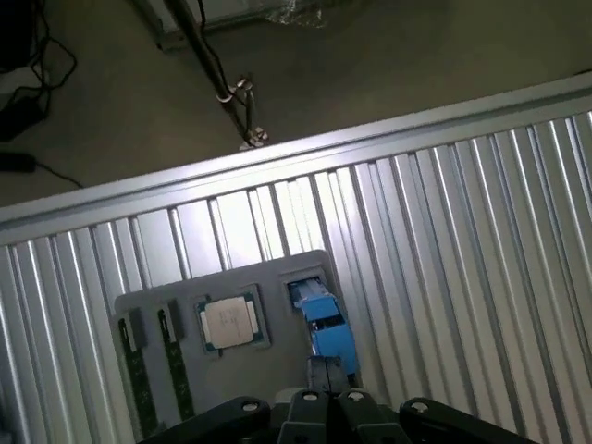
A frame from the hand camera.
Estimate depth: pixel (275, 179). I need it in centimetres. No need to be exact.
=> around 35 cm
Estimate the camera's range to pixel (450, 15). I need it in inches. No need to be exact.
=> around 48 in
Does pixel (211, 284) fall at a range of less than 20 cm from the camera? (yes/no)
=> no
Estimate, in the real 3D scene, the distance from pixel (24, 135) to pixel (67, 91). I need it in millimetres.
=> around 203 mm
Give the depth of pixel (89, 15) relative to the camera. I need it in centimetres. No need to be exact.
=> around 122 cm
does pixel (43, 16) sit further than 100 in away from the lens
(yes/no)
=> no
